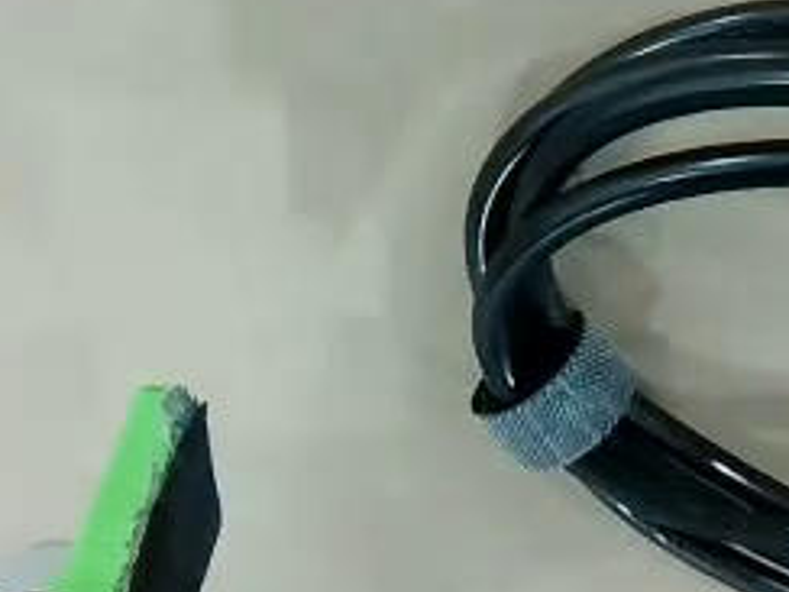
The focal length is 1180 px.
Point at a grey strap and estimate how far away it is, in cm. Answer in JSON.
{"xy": [554, 396], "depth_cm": 16.0}
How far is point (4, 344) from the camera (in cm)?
18.5
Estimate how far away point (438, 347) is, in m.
0.182
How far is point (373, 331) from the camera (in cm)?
18.2
